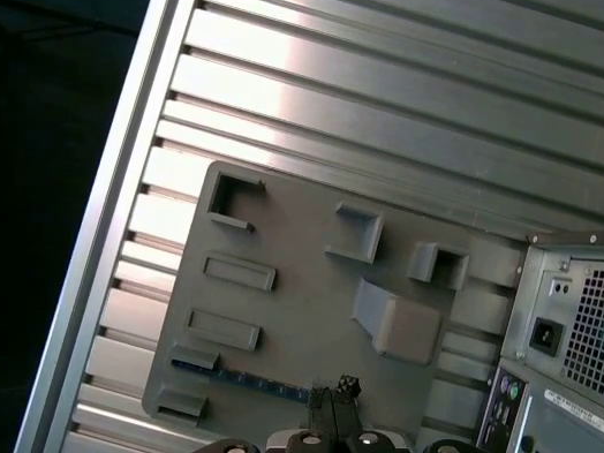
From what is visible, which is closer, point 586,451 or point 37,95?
point 586,451

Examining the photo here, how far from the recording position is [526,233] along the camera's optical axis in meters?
0.373

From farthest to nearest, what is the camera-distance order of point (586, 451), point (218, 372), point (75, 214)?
point (75, 214) → point (218, 372) → point (586, 451)

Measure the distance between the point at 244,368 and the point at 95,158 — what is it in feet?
3.280

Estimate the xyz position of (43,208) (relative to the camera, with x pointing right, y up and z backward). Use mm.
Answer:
(-672, 48, -1177)

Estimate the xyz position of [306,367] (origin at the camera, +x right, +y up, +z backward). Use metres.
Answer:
(0.003, -0.111, -0.359)

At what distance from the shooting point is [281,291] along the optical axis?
14.20 inches

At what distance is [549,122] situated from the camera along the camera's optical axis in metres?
0.376

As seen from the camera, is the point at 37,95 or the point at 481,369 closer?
the point at 481,369

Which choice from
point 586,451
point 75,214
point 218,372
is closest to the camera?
point 586,451

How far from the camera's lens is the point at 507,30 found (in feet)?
1.240

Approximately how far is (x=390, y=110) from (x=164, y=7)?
0.203 metres

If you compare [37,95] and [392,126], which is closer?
[392,126]

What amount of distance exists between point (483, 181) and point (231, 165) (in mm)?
205

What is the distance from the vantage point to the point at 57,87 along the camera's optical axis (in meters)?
1.186

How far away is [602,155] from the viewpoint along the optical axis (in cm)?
37.6

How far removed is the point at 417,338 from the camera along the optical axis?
224mm

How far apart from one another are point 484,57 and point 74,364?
1.372 ft

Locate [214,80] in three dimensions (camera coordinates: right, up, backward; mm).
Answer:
(-71, 120, -374)

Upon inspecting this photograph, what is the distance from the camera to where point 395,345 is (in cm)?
22.3

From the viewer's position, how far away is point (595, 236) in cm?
28.6

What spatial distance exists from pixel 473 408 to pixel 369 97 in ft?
0.877

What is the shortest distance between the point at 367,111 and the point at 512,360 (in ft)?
0.748
